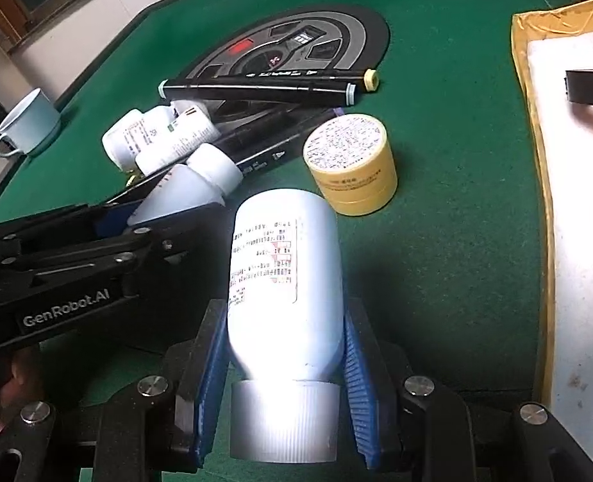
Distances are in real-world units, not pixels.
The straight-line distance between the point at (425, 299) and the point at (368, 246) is 1.5 in.
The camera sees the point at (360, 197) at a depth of 6.9 in.
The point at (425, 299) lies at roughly 5.9 in from the camera.
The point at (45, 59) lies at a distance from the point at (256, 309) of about 80.5 in.
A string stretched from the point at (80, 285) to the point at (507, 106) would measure 8.9 in.
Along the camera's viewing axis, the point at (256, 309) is 4.2 in out.
